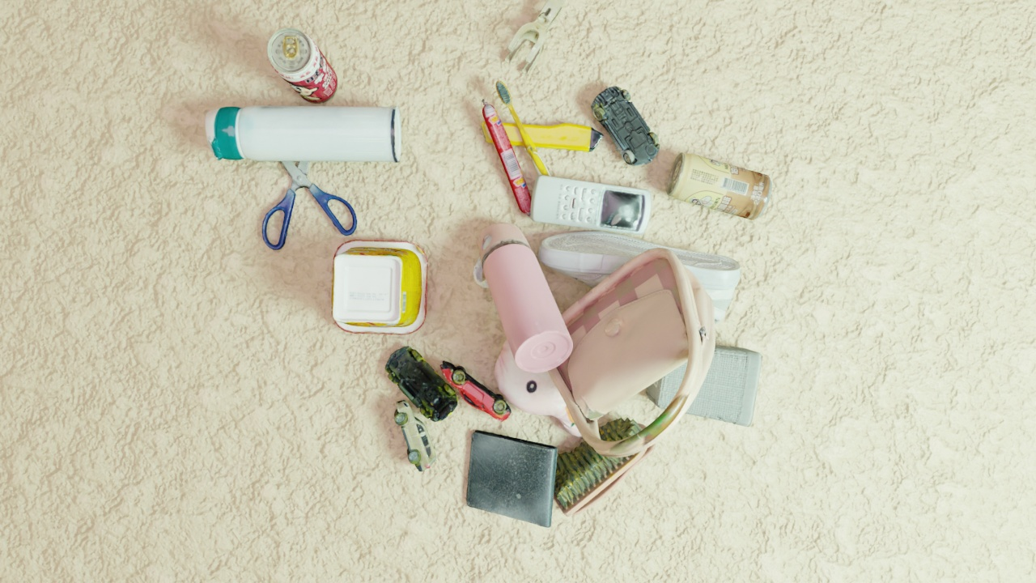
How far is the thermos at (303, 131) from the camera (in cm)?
88.4
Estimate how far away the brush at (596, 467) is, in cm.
92.4
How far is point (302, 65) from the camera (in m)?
0.829
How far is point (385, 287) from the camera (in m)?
0.813
